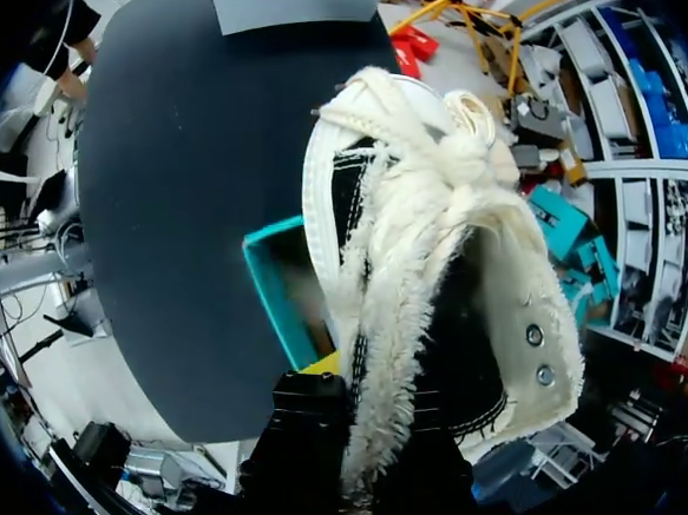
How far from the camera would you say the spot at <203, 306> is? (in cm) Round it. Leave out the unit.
36
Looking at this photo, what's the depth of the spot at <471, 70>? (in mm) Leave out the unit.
1177
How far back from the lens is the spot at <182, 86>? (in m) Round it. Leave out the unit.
0.29
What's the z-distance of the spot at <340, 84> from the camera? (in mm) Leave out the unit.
349
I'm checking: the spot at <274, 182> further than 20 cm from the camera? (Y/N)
Y
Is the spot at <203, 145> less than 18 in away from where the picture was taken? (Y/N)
Y
